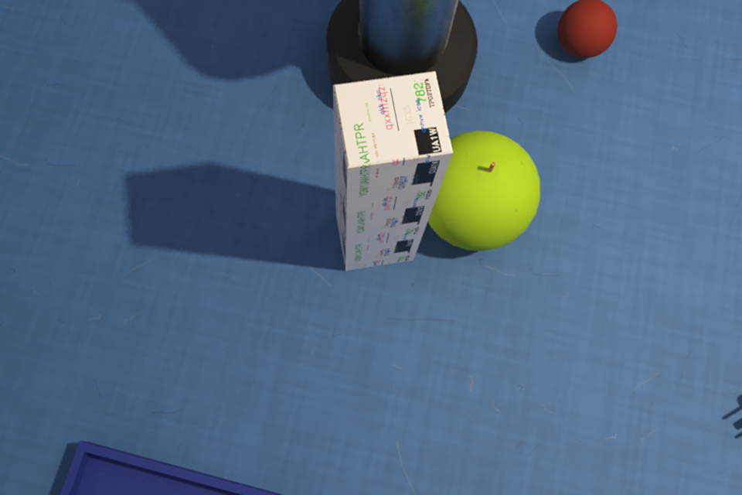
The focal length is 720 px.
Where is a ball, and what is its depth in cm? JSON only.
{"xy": [587, 28], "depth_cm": 48.2}
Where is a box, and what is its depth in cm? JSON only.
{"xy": [387, 165], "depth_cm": 30.4}
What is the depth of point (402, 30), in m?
0.419
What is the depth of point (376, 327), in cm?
45.8
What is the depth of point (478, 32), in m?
0.519
